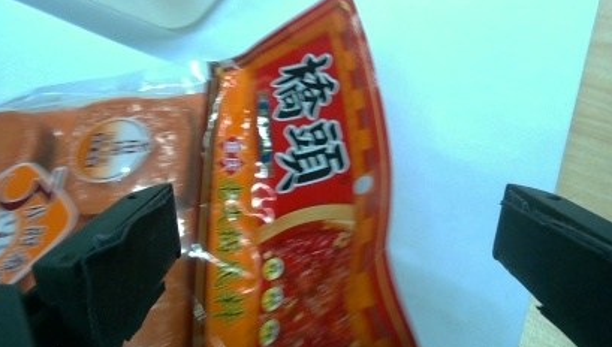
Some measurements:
distance the surface at (21,238) and the surface at (497,41)
roughly 10.5 in

In the actual world, the surface at (551,32) is how far from the surface at (83,154)?
Approximately 10.7 in.

How far is the surface at (551,32) from me, looking through this camera?
7.8 in.

Is the distance from the camera to the surface at (497,41) greater than the distance to the surface at (83,154)? Reply YES or NO.
YES.

distance from camera to the surface at (21,238)?
It's 5.3 in away.

The surface at (156,50) is how far from the camera?
About 8.2 in.

Depth to the surface at (555,66), please.
I'd estimate 7.5 in.

